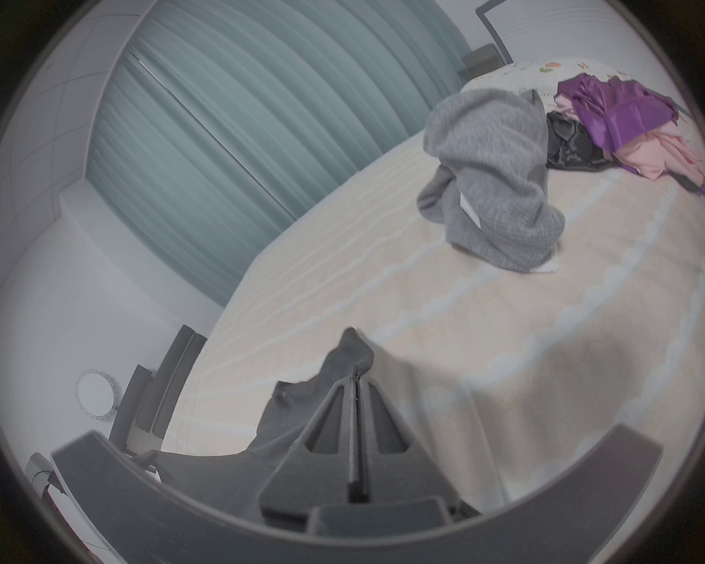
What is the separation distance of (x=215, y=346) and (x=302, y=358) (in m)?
0.58

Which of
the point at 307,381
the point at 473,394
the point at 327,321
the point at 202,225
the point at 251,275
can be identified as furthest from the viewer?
the point at 202,225

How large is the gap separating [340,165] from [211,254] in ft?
5.29

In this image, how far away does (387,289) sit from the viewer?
0.723 ft

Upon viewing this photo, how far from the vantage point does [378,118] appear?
3.106 feet

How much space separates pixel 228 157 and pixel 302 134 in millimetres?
595

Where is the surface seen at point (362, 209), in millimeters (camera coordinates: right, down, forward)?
(26, -181, 453)

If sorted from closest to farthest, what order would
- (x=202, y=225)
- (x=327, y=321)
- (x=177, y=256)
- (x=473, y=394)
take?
(x=473, y=394)
(x=327, y=321)
(x=202, y=225)
(x=177, y=256)

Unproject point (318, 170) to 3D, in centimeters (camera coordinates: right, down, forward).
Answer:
(-23.1, -76.4, 117.2)

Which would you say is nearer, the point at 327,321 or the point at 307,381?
the point at 307,381

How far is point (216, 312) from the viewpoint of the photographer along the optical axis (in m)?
2.22

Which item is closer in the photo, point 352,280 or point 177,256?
point 352,280

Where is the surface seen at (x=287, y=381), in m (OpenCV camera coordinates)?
(-0.086, 0.130, 0.229)

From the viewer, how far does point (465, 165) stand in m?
0.14

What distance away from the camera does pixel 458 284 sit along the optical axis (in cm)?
16.2

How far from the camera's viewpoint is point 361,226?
38.7 centimetres

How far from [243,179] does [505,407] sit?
66.86 inches

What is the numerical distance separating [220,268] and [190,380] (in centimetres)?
160.9

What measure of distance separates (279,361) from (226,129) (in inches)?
62.46

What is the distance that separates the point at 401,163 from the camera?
525 mm

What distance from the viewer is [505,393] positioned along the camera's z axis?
0.09m

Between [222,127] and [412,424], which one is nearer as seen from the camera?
[412,424]

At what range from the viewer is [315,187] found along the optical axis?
1.25 metres
